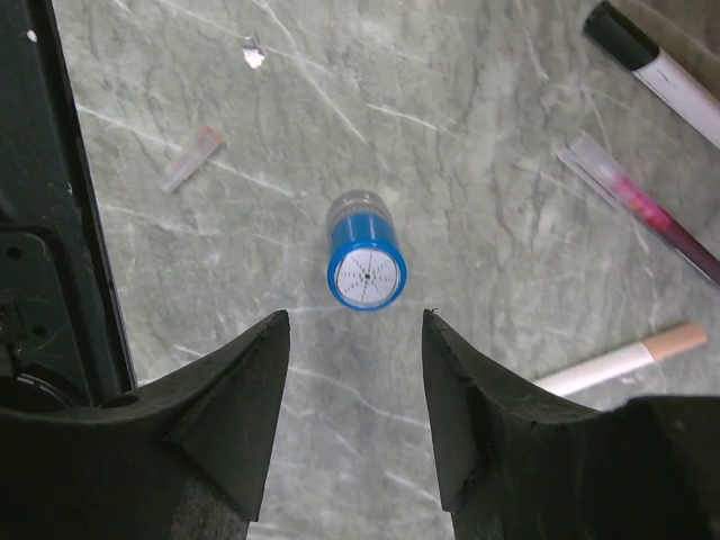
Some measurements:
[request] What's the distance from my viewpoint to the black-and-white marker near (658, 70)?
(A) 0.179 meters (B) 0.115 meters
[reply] A
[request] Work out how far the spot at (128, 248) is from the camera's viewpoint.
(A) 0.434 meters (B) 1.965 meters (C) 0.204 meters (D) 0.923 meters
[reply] C
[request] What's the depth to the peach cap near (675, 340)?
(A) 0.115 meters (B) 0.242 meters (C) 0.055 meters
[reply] B
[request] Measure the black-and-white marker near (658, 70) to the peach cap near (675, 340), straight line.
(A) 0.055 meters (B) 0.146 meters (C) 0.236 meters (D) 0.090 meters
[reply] B
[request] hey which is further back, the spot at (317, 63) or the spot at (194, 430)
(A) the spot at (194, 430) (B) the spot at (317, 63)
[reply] B
